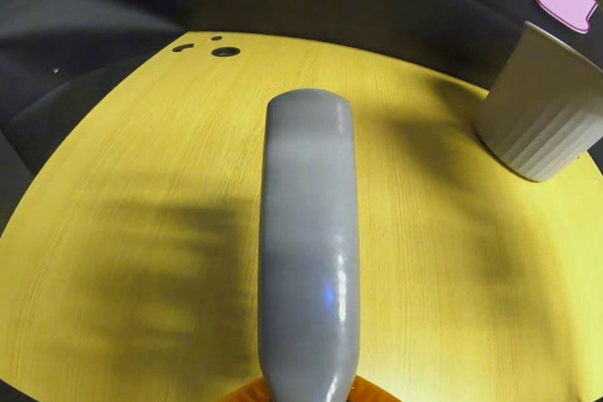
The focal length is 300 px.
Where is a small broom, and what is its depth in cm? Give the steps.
Pixel: (309, 252)
Edge pixels: (259, 330), (359, 330)
Apparent size = 359 - 259 = 100 px
Physical size: about 3.8 cm
Depth = focal length * physical size / apparent size = 300 * 3.8 / 100 = 11.4 cm
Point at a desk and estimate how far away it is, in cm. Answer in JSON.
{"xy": [104, 271], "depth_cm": 21.8}
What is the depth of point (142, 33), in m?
0.44
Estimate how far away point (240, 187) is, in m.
0.28
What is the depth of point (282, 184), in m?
0.12
